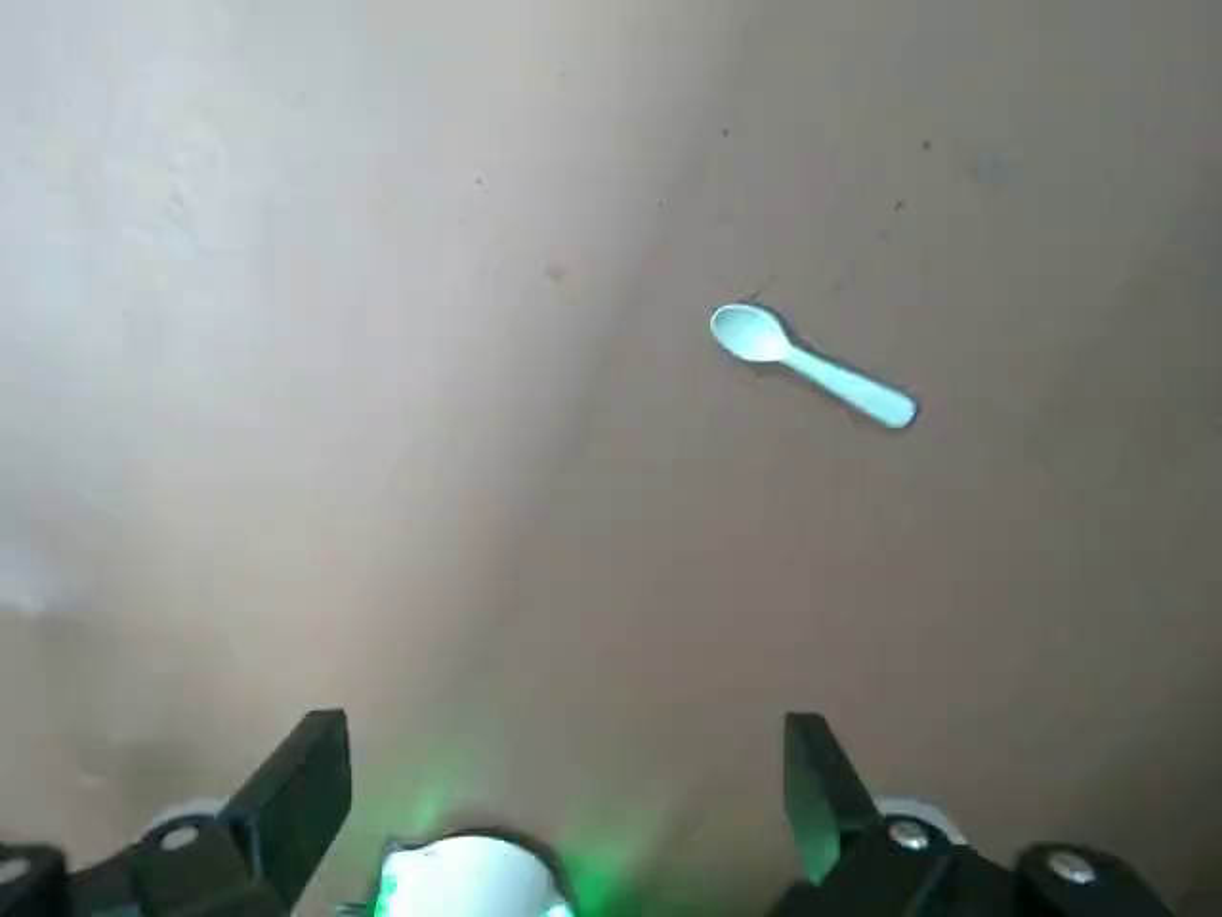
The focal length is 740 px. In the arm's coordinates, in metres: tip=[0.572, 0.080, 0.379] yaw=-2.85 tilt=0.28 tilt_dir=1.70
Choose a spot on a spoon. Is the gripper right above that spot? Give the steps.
Spoon: at (749, 329)
Spot straight below the gripper: (627, 329)
Error right in the image: about 0.083 m
Error up in the image: about 0.000 m
Image right, in the arm's axes = (cos(yaw), sin(yaw)) = (cos(-2.85), sin(-2.85)) = (-0.958, -0.287)
Image up, in the arm's axes = (-sin(yaw), cos(yaw)) = (0.287, -0.958)
Move = error right * image right + error up * image up = 0.083 * (-0.958, -0.287) + 0.000 * (0.287, -0.958) = (-0.080, -0.024) m
New position = tip + move = (0.572, 0.080) + (-0.080, -0.024) = (0.492, 0.056) m
Length of the move = sqrt((-0.080)^2 + (-0.024)^2) = 0.084 m
Lined up (within 0.02 m)? 0.084 >= 0.02, so no
